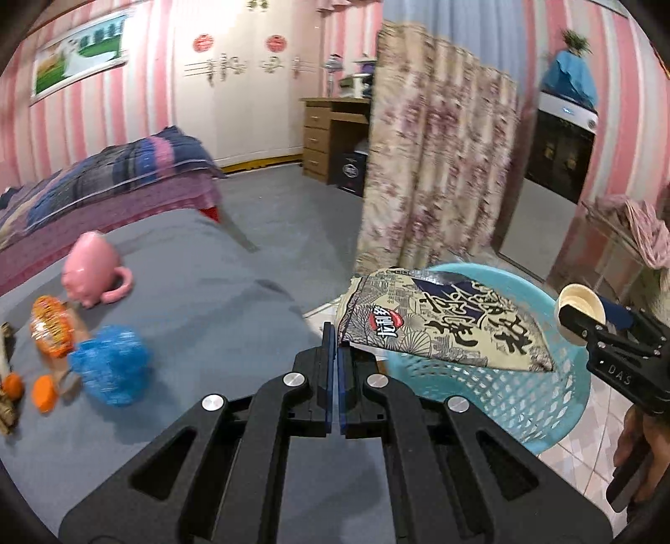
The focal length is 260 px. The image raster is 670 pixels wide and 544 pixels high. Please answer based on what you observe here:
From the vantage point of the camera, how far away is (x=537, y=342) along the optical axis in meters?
0.095

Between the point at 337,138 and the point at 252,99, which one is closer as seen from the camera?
the point at 337,138

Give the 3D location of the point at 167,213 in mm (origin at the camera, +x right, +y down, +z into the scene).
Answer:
(-303, -96, 391)

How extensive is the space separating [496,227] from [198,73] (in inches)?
106.69

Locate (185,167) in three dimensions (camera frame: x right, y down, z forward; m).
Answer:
(-0.642, -0.427, 0.922)

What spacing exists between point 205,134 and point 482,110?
226.6 cm

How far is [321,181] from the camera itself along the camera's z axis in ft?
7.051

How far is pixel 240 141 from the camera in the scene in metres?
2.256

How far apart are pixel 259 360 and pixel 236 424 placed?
140 millimetres

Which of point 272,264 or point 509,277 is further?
point 272,264

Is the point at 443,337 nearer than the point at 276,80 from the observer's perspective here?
Yes

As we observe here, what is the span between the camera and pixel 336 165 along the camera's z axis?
2.000 m

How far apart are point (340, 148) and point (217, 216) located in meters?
1.221

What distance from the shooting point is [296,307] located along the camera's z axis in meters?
0.269

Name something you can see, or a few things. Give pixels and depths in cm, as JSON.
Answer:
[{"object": "printed beige-and-navy snack bag", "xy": [444, 322], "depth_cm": 10.7}]

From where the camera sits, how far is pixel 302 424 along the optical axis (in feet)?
0.214

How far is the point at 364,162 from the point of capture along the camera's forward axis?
5.869 feet

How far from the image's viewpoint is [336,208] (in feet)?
5.599
